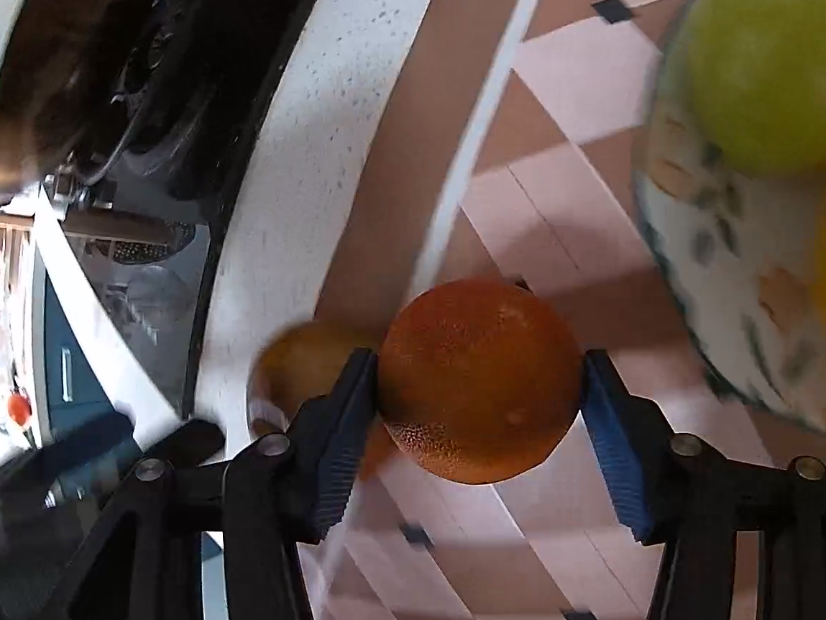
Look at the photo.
100 mm of clearance, enough for the dark orange seen at x=479, y=367? Yes.
